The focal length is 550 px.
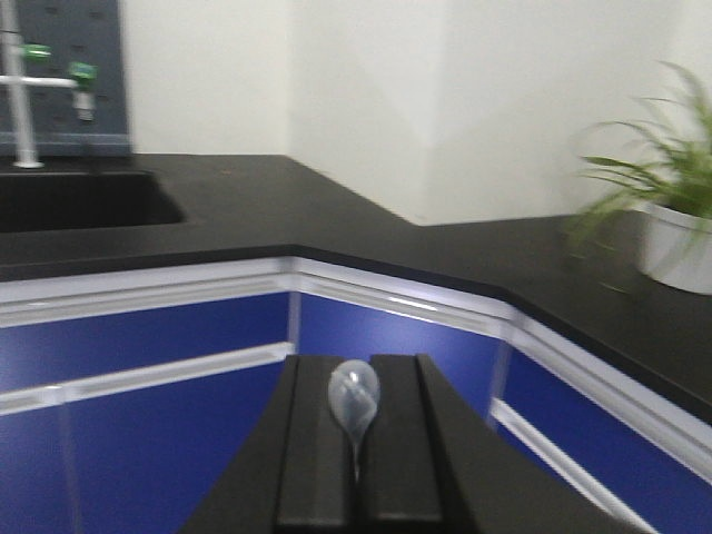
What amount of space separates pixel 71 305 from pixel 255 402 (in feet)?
1.171

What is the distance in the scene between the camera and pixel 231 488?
0.076 meters

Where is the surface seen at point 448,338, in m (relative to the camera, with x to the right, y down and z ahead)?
(0.155, 0.147, 0.912)

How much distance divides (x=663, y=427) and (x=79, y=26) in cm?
145.1

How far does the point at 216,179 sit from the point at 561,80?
80.8cm

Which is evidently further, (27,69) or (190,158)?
(190,158)

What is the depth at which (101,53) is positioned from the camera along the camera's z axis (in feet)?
4.501

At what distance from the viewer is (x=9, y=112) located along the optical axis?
52.31 inches

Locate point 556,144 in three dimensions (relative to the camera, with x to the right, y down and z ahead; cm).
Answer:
(42.8, -22.7, 117.5)

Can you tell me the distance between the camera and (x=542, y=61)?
1.085m

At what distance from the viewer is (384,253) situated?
0.959m

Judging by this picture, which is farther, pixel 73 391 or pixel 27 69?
pixel 27 69

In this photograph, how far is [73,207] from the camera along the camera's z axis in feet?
4.236

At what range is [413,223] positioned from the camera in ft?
3.721

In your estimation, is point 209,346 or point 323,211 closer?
point 209,346

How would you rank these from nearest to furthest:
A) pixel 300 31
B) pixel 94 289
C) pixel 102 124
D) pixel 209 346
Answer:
pixel 94 289 < pixel 209 346 < pixel 102 124 < pixel 300 31

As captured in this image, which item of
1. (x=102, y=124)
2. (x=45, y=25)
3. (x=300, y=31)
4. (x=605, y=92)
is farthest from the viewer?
(x=300, y=31)

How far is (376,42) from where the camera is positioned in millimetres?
1199

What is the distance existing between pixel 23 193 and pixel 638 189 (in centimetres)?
128.6

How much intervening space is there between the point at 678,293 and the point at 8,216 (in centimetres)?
137.0

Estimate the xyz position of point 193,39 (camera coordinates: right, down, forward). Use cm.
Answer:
(-44.7, -58.0, 151.2)

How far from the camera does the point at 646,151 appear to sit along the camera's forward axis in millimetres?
1306

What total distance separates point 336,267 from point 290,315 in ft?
0.415
